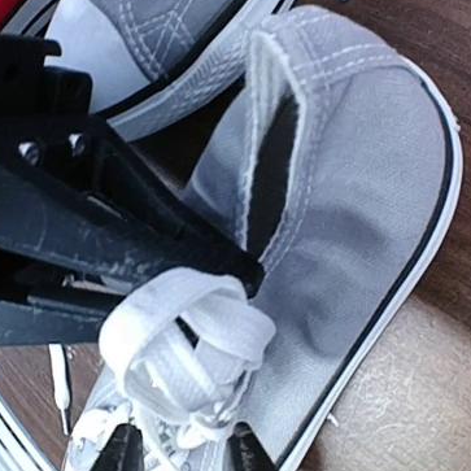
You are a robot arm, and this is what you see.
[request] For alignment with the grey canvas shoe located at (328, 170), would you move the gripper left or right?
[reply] right
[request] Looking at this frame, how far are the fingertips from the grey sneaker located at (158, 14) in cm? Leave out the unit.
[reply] 12.2
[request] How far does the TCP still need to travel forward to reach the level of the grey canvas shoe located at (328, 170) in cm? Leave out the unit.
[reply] 4.2
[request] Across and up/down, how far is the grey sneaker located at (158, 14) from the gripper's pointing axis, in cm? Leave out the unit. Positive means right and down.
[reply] (-0.7, -9.0)
